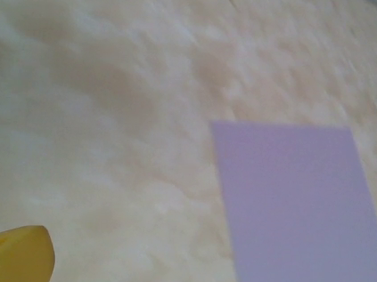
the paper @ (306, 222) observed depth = 11.8 inches.
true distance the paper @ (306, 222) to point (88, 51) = 8.8 inches.
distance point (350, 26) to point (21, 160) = 17.5 inches.
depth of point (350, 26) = 18.1 inches.
